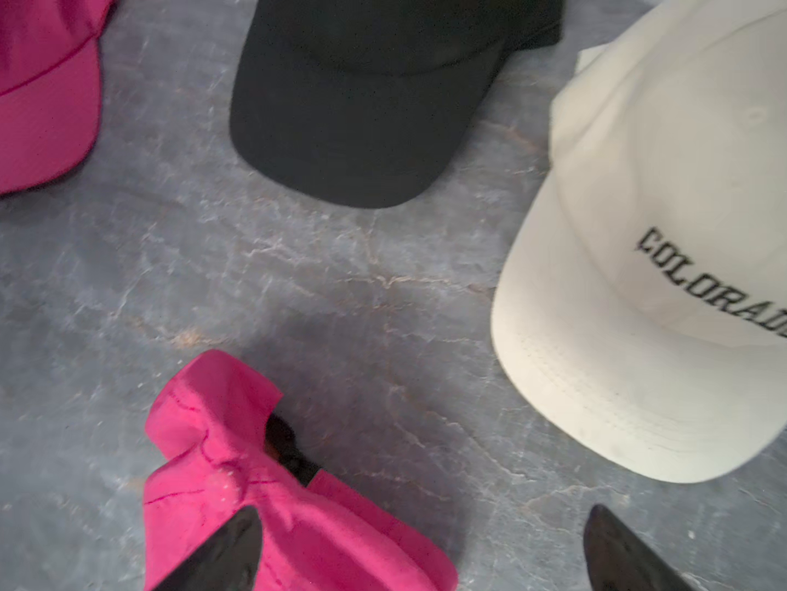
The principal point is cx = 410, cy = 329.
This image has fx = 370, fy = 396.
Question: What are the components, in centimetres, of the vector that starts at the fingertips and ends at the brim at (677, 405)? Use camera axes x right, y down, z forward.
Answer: (13.9, -0.8, 10.3)

